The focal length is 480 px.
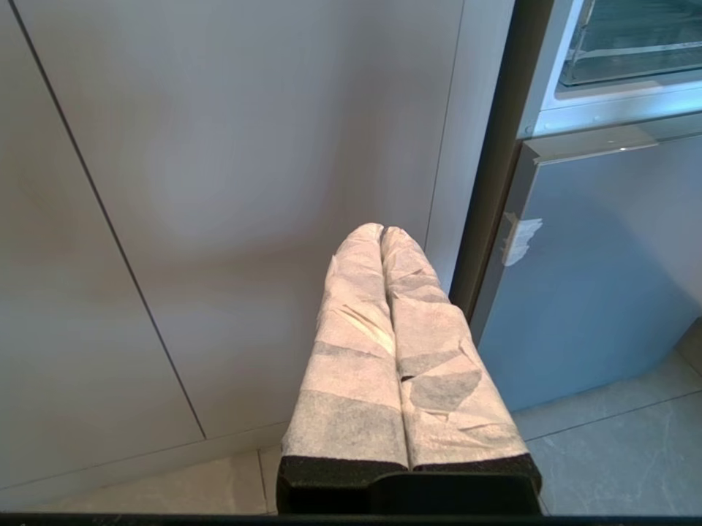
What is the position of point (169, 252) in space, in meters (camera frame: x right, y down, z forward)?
(-0.262, -0.015, 0.678)

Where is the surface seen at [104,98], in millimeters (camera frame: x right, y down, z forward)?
(-266, -178, 508)

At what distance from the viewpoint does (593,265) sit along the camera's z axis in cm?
87.7

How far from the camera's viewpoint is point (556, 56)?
635mm

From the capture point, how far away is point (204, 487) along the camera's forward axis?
112.5cm

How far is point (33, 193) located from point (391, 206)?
0.482 m

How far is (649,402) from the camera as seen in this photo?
4.310 feet

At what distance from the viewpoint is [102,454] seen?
0.999 meters

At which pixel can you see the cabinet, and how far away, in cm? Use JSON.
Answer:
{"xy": [199, 183], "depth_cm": 61.6}

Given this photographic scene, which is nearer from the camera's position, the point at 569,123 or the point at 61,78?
the point at 61,78

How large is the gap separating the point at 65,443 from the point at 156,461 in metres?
0.220

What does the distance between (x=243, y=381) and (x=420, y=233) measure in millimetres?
471

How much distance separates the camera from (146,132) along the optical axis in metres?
0.548

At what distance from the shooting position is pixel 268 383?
0.992m

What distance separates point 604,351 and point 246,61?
1.054 meters

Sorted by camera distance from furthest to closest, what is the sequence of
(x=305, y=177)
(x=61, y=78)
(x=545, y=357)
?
1. (x=545, y=357)
2. (x=305, y=177)
3. (x=61, y=78)

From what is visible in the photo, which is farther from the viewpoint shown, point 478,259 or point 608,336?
point 608,336

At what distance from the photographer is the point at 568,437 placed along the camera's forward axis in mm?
1237
